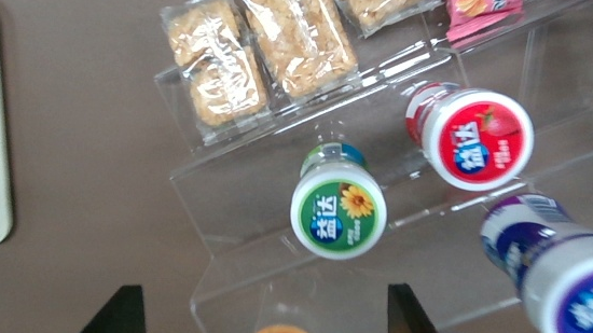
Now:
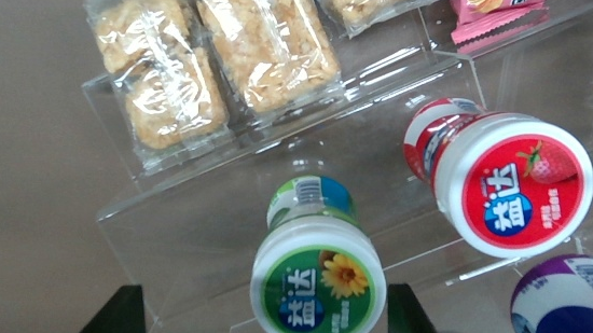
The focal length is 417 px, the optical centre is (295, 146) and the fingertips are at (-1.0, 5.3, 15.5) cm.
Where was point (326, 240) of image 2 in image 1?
[344, 176]
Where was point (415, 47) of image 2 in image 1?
[419, 45]
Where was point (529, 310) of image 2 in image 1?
[491, 231]
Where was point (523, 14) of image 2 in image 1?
[504, 17]
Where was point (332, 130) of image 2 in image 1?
[350, 108]
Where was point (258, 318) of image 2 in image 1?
[296, 232]
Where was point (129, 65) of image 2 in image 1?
[194, 60]
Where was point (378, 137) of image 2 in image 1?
[386, 113]
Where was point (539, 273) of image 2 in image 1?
[499, 205]
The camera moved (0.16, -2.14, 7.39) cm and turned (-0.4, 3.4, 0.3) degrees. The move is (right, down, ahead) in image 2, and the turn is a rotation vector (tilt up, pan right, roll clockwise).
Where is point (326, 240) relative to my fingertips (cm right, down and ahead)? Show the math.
In image 1: (344, 176)
Lens distortion: small
Corrected for the turn = (344, 176) rotated by (0.4, -3.4, -0.3) degrees = (319, 173)
Disparity in y = 173 − 240 = -67 px
Pixels from centre = 173 − 146 = 27 px
Depth = (focal length × move down − pixels from centre × move ahead) ÷ disparity = (417 × (-2.14) − 27 × 7.39) ÷ (-67) = (-892.38 − 199.53) ÷ (-67) = -1091.91 ÷ (-67) = 16.3 cm
Right of the camera = (x − centre x) × depth ÷ focal length = (326 − 295) × 16.3 ÷ 417 = 1.2 cm
Down from the camera = (y − centre y) × depth ÷ focal length = (240 − 146) × 16.3 ÷ 417 = 3.7 cm
From the fingertips = (right, down, depth) − fingertips = (1.2, 3.7, 16.3) − (-1.0, 5.3, 15.5) = (2.2, -1.6, 0.8) cm
Between the fingers? maybe
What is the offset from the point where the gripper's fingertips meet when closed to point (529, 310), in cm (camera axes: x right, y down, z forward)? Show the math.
In image 1: (491, 231)
Lens distortion: small
Corrected for the turn = (491, 231) rotated by (0.4, -3.4, -0.3) degrees = (462, 225)
Disparity in y = 225 − 310 = -85 px
Pixels from centre = 225 − 146 = 79 px
Depth = (focal length × move down − pixels from centre × move ahead) ÷ disparity = (417 × (-2.14) − 79 × 7.39) ÷ (-85) = (-892.38 − 583.81) ÷ (-85) = -1476.19 ÷ (-85) = 17.4 cm
Right of the camera ≈ 9.9 cm
Down from the camera ≈ 7.0 cm
From the fingertips = (right, down, depth) − fingertips = (9.9, 7.0, 17.4) − (-1.0, 5.3, 15.5) = (10.9, 1.7, 1.9) cm
Between the fingers? no
